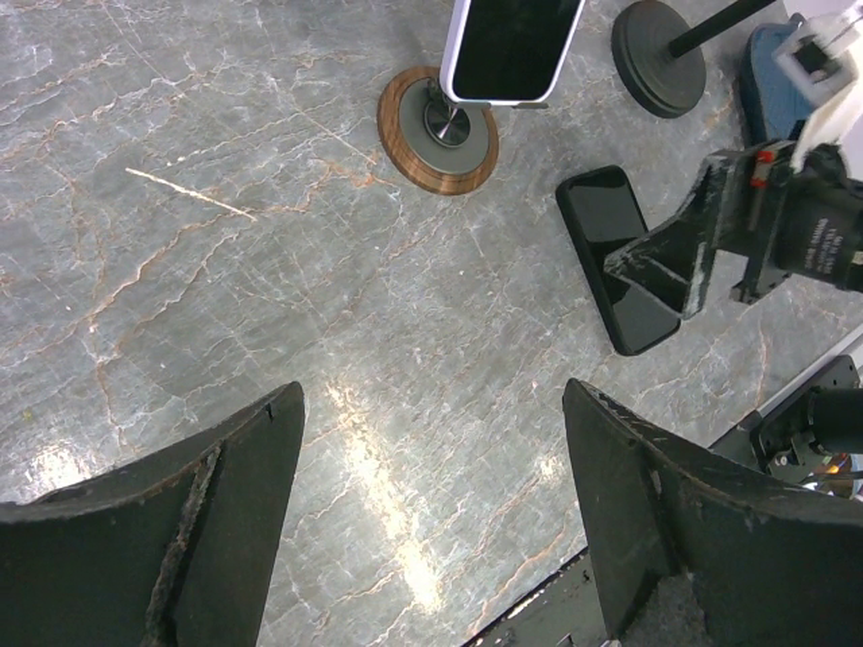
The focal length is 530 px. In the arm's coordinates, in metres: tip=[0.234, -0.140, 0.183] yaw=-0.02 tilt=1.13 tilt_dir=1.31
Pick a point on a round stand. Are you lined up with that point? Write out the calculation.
Round stand: at (438, 124)
Going straight down, the gripper lands at: (301, 411)
Offset right in the image ≈ 0.080 m
Offset up in the image ≈ 0.193 m
Image right, in the arm's axes = (cos(yaw), sin(yaw)) = (cos(-0.02), sin(-0.02)) = (1.000, -0.020)
Image up, in the arm's axes = (-sin(yaw), cos(yaw)) = (0.020, 1.000)
Move = offset right × image right + offset up × image up = 0.080 × (1.000, -0.020) + 0.193 × (0.020, 1.000) = (0.084, 0.191) m
Target = tip + move = (0.234, -0.140) + (0.084, 0.191) = (0.318, 0.051) m
Length of the move = √(0.084² + 0.191²) = 0.209 m
Lined up (within 0.02 m)? 0.209 ≥ 0.02, so no
